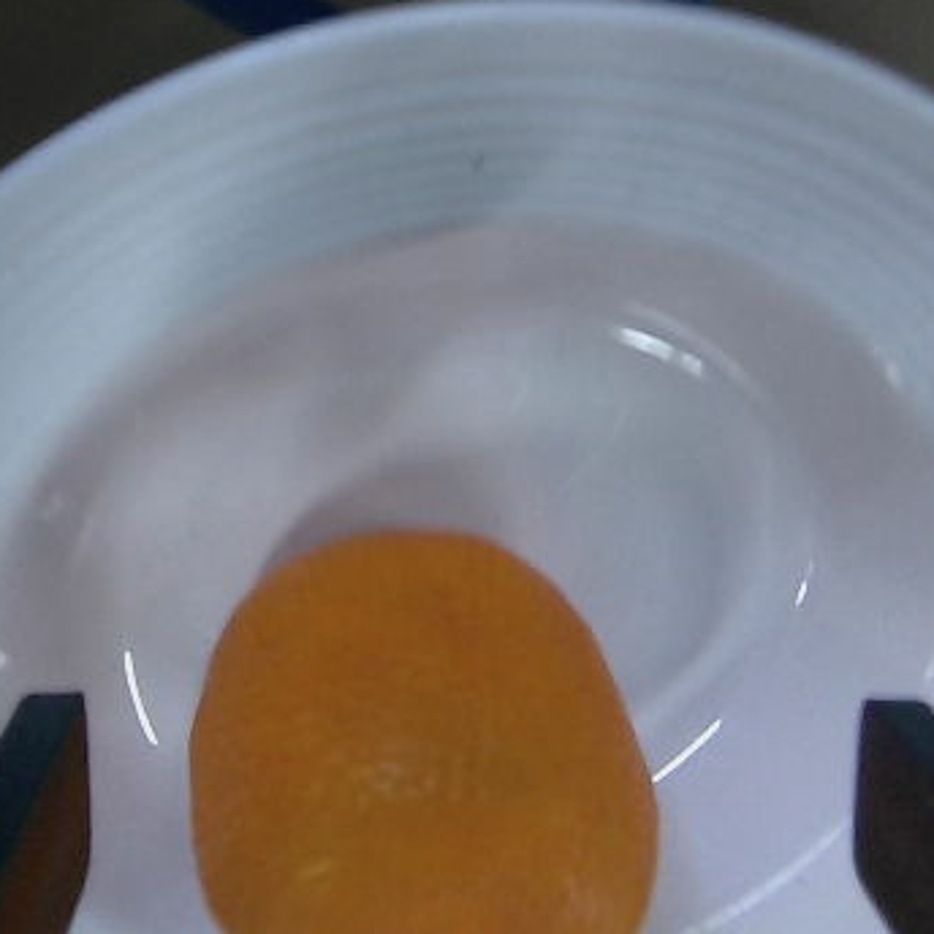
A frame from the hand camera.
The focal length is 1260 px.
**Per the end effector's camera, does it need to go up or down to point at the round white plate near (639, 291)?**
up

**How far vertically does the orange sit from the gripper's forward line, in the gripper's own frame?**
1.6 cm down

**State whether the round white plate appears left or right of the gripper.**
right

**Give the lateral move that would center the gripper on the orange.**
0.4 cm left

